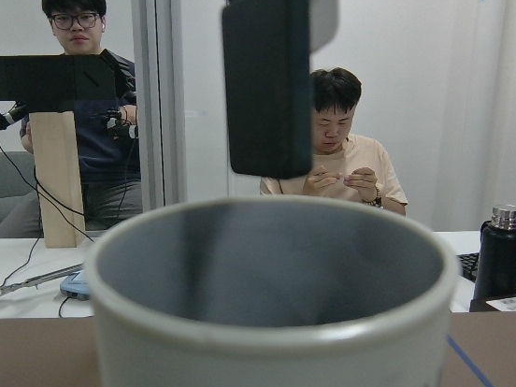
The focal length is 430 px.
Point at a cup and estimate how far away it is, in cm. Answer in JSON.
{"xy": [284, 312], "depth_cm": 14.6}
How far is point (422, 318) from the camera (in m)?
0.09
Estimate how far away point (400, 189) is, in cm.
160.8
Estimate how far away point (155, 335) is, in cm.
7.5
